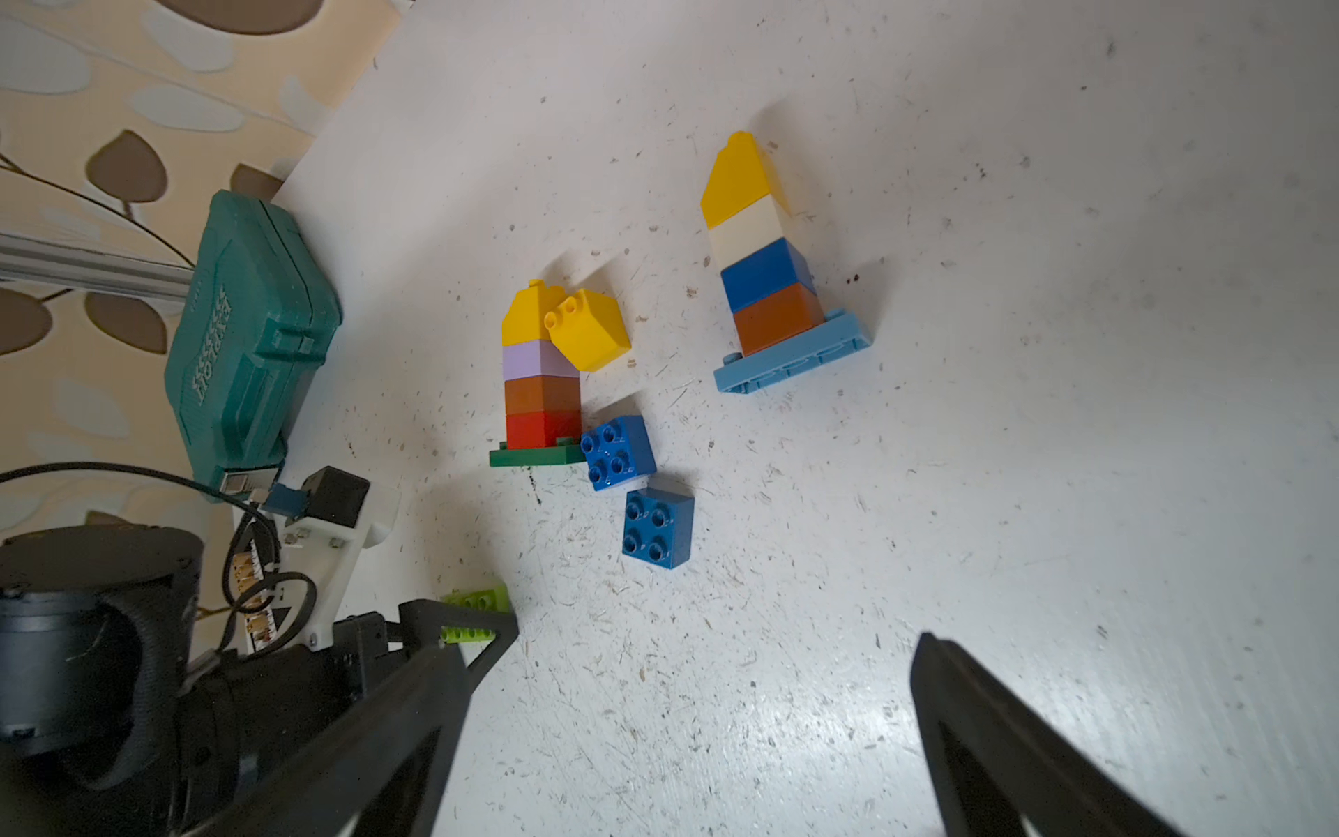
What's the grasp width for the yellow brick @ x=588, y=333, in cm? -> It's about 4.1 cm across.
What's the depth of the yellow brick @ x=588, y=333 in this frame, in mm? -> Roughly 261 mm from the viewpoint.
